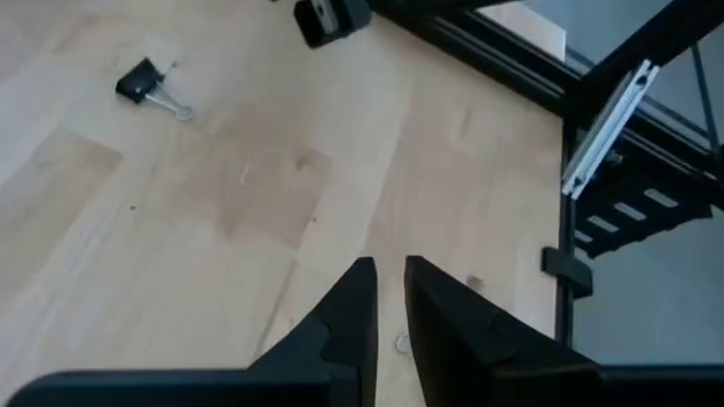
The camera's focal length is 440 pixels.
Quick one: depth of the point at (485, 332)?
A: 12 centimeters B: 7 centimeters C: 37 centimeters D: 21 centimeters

B

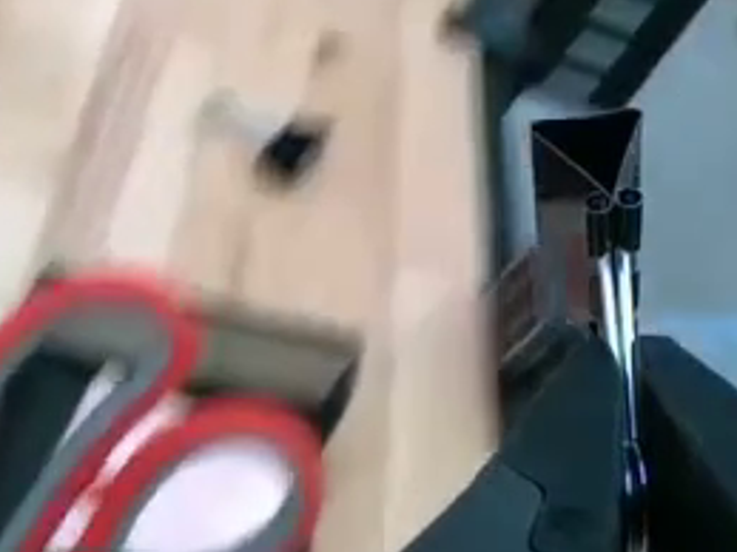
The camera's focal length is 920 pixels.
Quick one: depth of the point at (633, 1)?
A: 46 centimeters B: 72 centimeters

B

